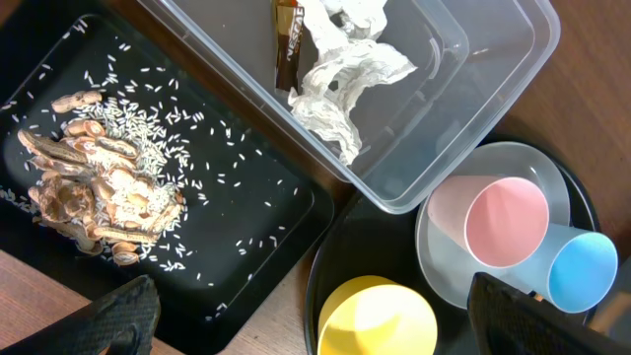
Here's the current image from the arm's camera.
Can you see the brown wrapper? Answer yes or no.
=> Yes
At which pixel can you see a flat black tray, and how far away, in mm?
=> [257, 197], 305 mm
